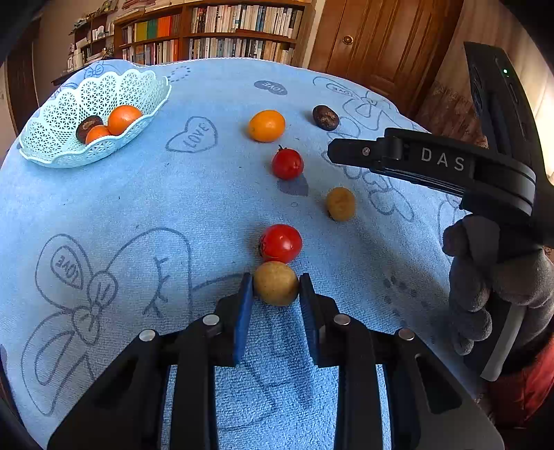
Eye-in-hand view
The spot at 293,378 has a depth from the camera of 96 mm.
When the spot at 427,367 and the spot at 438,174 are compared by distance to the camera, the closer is the spot at 427,367.
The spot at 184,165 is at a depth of 183 mm.
